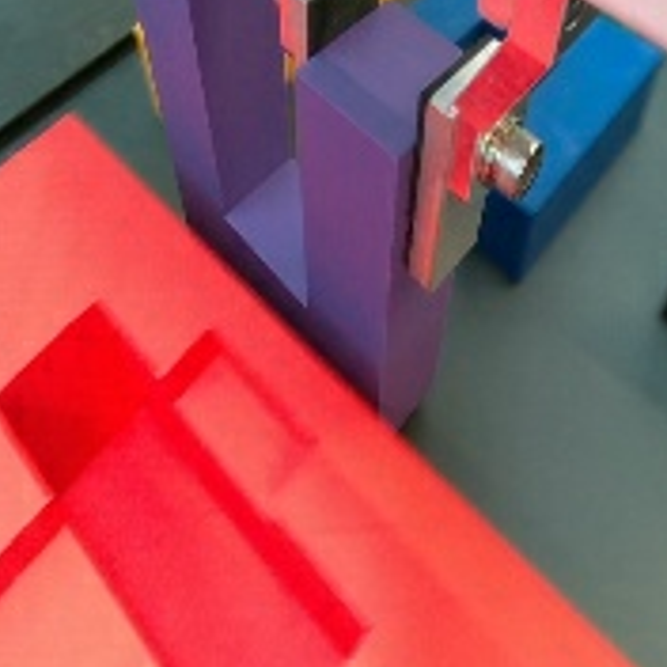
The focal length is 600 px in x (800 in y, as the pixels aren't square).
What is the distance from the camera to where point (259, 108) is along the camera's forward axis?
0.19 m

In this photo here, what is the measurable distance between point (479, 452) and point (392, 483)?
0.233 feet

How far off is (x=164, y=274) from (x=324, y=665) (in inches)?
3.70

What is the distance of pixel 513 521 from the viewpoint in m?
0.19

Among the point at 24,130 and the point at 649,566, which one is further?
the point at 24,130

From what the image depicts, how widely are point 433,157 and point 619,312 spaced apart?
0.14m

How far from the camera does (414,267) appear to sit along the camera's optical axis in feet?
0.45

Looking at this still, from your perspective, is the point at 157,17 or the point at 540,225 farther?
the point at 540,225

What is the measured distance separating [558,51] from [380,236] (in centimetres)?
4.9

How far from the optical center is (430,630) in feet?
0.41

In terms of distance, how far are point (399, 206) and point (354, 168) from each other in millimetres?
12

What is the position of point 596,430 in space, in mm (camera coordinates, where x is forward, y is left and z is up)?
(202, -91, -25)

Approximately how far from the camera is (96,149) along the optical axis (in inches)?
7.86

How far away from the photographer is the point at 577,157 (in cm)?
22.1

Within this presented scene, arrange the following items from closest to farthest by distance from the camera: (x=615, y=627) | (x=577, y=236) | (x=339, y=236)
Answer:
(x=339, y=236)
(x=615, y=627)
(x=577, y=236)

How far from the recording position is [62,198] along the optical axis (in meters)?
0.19

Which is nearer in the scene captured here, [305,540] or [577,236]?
[305,540]

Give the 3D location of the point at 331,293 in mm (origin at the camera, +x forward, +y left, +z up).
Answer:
(168, 0, 9)

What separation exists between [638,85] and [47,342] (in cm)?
23.2

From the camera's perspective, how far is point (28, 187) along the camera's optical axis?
0.19 metres

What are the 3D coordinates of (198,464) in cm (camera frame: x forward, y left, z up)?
(18.0, 4.0, -2.9)

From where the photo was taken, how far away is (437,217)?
0.13 metres

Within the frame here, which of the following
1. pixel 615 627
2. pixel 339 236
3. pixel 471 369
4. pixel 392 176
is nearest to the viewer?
pixel 392 176
